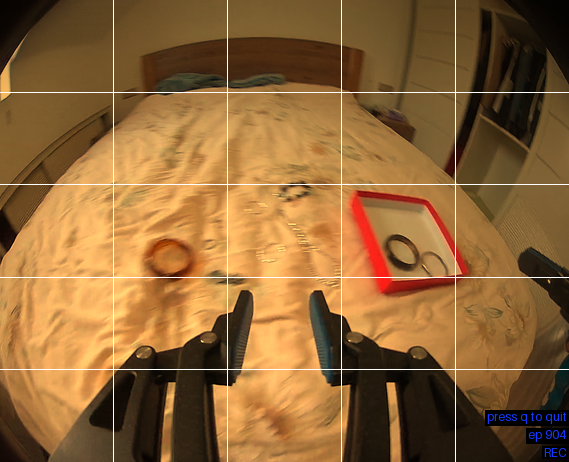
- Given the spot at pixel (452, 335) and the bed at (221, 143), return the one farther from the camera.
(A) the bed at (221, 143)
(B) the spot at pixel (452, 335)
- (A) the bed at (221, 143)
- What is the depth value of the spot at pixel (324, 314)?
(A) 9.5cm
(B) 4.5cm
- (A) 9.5cm
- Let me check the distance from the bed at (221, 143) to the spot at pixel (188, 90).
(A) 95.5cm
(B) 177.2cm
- (A) 95.5cm
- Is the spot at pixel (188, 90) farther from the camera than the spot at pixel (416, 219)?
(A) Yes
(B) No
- (A) Yes
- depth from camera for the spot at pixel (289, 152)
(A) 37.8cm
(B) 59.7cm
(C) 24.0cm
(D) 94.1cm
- (B) 59.7cm
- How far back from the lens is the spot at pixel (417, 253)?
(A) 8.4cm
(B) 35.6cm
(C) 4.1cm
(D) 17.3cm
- (B) 35.6cm
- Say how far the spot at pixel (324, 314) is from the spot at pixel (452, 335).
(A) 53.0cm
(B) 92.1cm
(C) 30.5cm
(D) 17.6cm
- (C) 30.5cm
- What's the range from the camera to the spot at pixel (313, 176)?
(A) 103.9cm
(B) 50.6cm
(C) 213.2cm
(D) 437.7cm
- (B) 50.6cm
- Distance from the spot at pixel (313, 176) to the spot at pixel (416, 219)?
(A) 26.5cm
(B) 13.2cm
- (A) 26.5cm
